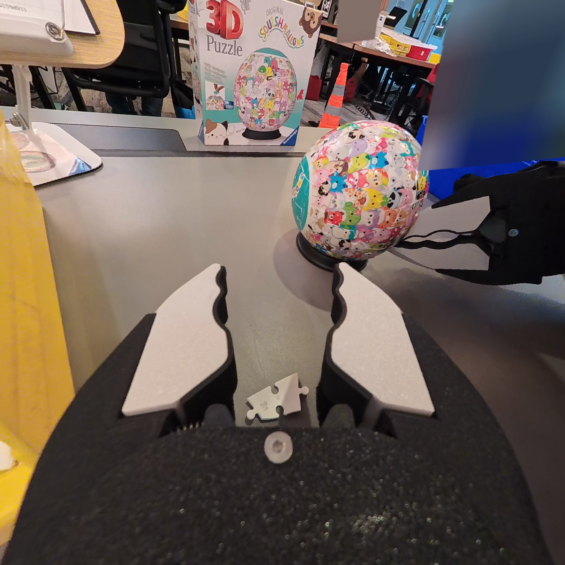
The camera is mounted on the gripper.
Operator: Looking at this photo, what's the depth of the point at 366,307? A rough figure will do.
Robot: 9 centimeters
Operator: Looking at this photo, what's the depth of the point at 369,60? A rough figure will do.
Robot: 238 centimeters
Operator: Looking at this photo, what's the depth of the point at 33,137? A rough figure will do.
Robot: 31 centimeters
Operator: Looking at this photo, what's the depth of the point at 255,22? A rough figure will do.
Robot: 34 centimeters
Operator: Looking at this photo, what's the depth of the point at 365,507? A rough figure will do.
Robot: 4 centimeters
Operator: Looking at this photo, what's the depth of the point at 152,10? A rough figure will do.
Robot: 113 centimeters
